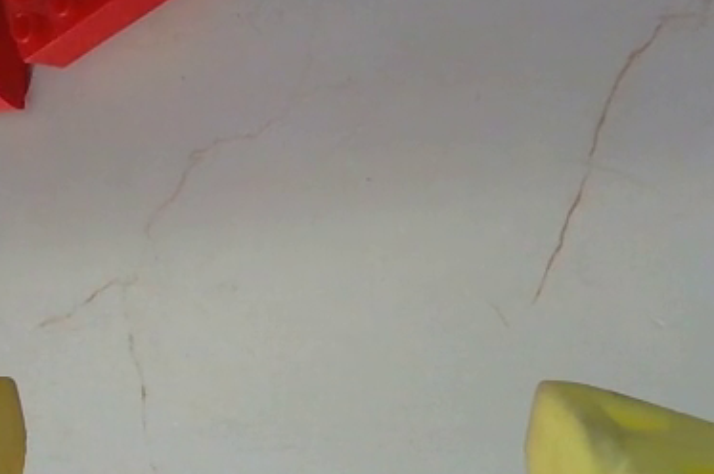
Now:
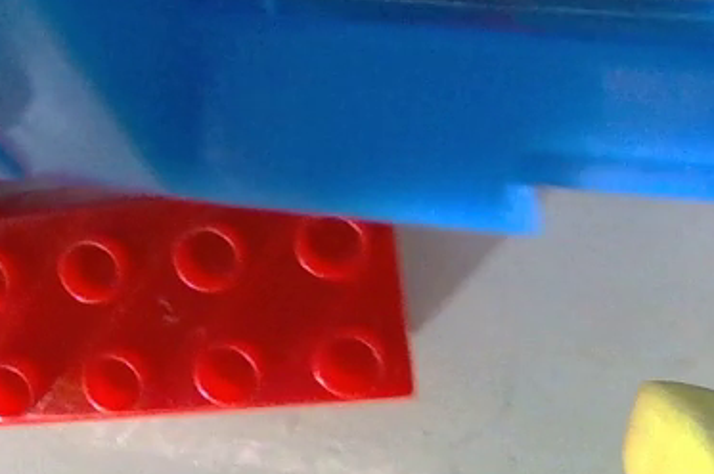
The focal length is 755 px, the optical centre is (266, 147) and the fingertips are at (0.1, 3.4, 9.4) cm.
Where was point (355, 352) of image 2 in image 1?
out of view
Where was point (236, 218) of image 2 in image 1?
out of view
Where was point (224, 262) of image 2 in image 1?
out of view
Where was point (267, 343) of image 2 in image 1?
out of view
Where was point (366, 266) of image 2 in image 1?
out of view
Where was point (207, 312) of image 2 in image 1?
out of view
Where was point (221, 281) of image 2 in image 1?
out of view
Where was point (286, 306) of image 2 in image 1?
out of view
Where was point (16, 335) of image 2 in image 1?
[23, 0]
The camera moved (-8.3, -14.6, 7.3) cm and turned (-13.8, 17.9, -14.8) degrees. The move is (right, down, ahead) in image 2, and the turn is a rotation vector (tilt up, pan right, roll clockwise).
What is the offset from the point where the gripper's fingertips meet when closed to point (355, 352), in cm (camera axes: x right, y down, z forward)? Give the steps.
Match in image 1: out of view, so can't triangulate
Depth by eye ≈ 9.8 cm
Right of the camera = (x − centre x) × depth ÷ focal length = (355 − 266) × 9.8 ÷ 755 = 1.2 cm
Down from the camera = (y − centre y) × depth ÷ focal length = (352 − 147) × 9.8 ÷ 755 = 2.7 cm
Offset = (right, down, depth) − fingertips = (1.2, 2.7, 9.8) − (0.1, 3.4, 9.4) = (1.1, -0.7, 0.4) cm
Would the fingertips close on that exact spot? maybe
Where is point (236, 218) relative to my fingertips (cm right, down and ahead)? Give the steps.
Match in image 1: out of view, so can't triangulate
Depth by eye ≈ 9.7 cm
Right of the camera = (x − centre x) × depth ÷ focal length = (236 − 266) × 9.7 ÷ 755 = -0.4 cm
Down from the camera = (y − centre y) × depth ÷ focal length = (218 − 147) × 9.7 ÷ 755 = 0.9 cm
Offset = (right, down, depth) − fingertips = (-0.4, 0.9, 9.7) − (0.1, 3.4, 9.4) = (-0.5, -2.5, 0.3) cm
Would the fingertips close on that exact spot? no
